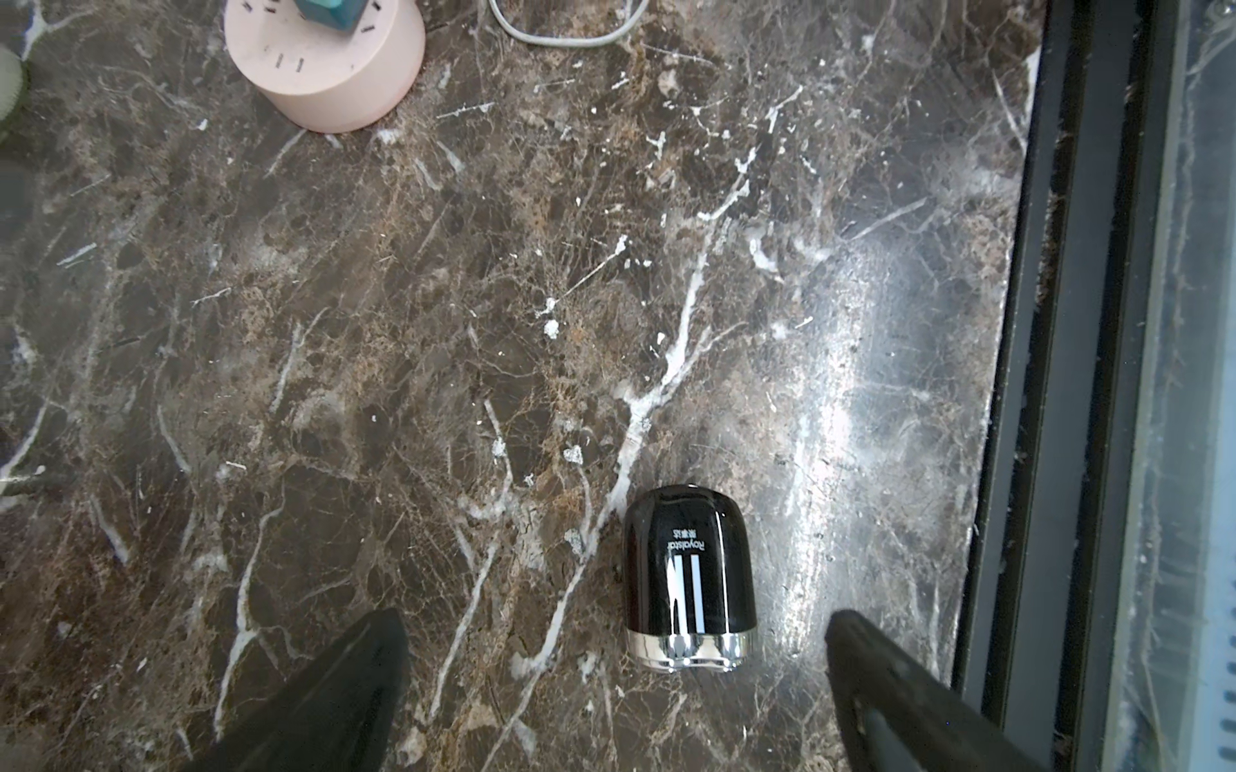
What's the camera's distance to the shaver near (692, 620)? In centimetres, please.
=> Close to 17.4 centimetres.
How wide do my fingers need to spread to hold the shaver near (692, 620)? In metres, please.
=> Maybe 0.053 metres.
